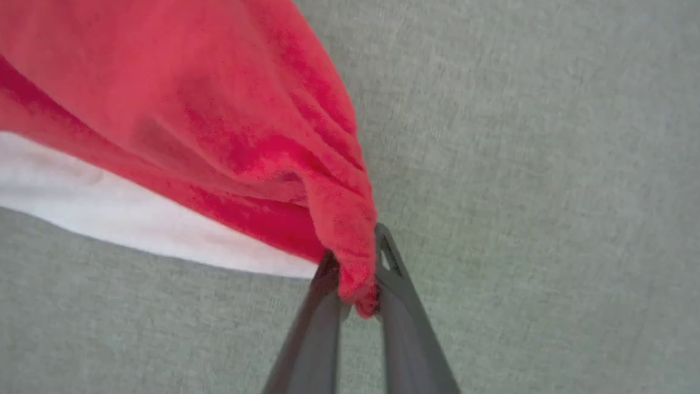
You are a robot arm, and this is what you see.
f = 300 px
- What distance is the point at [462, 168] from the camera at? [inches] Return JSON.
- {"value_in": 4.8}
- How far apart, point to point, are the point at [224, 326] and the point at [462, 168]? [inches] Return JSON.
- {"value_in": 4.5}
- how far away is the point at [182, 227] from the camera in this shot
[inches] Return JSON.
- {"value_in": 4.3}
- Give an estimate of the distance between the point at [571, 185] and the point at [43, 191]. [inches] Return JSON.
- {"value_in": 8.2}
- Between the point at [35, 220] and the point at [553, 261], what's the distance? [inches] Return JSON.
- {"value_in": 8.2}
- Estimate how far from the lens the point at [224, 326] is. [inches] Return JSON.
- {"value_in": 4.6}
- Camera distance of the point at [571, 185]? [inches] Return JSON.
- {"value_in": 5.0}
